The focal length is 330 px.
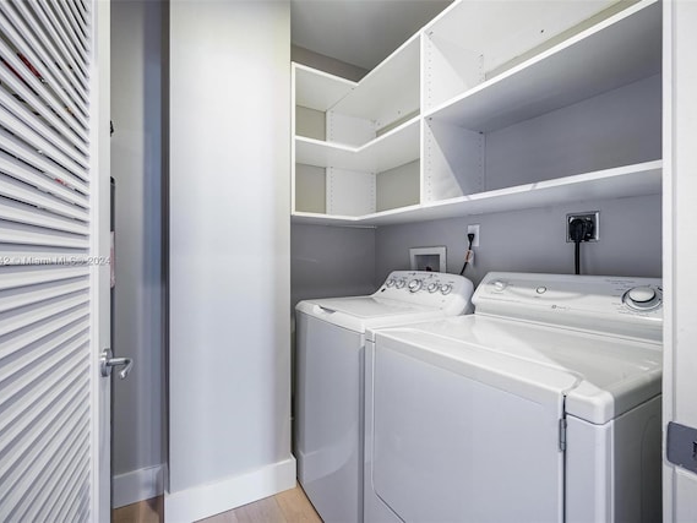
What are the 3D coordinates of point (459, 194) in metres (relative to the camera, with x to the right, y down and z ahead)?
(0.54, -0.32, 1.61)

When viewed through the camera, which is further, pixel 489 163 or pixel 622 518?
pixel 489 163

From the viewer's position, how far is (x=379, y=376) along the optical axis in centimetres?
115

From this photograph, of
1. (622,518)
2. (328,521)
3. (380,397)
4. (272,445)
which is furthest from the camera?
(272,445)

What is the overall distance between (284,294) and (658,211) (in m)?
1.55

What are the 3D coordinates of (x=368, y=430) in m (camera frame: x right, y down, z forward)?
(0.07, 0.61, 1.19)

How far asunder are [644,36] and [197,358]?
6.46 feet

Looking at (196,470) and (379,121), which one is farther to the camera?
(379,121)

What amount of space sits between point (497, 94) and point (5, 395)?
1531 mm

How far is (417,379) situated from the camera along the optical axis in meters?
0.99

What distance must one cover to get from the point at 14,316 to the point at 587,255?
1640 millimetres

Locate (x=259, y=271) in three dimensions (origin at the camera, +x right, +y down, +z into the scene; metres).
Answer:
(-0.46, 0.05, 1.70)

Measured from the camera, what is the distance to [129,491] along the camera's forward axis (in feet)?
5.57

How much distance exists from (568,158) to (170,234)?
1747 mm

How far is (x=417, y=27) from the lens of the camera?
2.03 m

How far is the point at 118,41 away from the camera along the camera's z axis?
168 centimetres

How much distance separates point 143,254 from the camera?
1727 mm

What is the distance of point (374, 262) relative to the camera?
2.51m

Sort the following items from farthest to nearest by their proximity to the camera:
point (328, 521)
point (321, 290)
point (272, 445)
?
point (321, 290) > point (272, 445) > point (328, 521)

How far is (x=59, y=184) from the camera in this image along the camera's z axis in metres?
0.61

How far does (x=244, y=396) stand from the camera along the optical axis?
166cm

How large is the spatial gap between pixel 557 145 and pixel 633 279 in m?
0.65

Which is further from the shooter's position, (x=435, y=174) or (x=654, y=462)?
(x=435, y=174)
